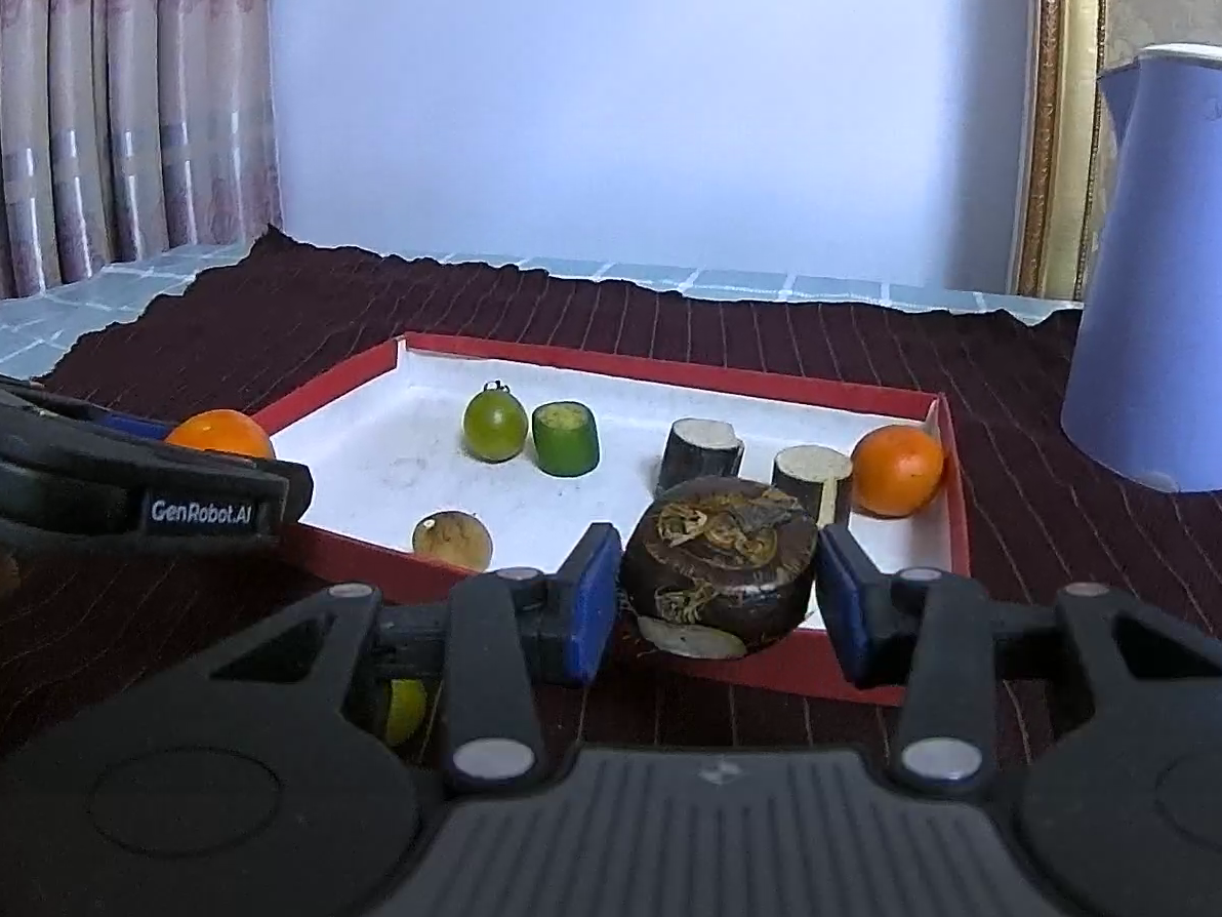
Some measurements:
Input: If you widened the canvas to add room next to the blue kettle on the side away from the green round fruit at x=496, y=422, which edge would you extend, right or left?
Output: Right
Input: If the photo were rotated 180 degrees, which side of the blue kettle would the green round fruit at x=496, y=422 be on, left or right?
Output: Right
